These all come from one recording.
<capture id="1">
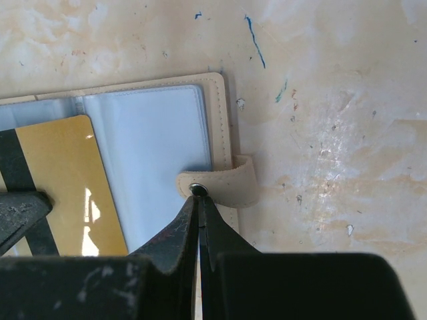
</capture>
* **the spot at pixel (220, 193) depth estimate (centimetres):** 14.2
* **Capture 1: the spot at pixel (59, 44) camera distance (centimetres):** 14.7
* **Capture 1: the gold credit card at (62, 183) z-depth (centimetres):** 15.0
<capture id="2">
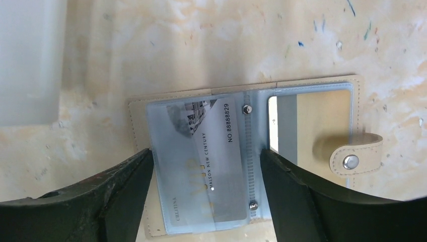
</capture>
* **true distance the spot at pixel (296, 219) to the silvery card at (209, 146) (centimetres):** 7.5
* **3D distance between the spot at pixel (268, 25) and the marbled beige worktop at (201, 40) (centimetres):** 4.3
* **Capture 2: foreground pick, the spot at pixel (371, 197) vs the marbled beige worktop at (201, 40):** spot at pixel (371, 197)
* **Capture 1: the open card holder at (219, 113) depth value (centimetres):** 14.0
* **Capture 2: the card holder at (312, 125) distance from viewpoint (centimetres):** 15.2
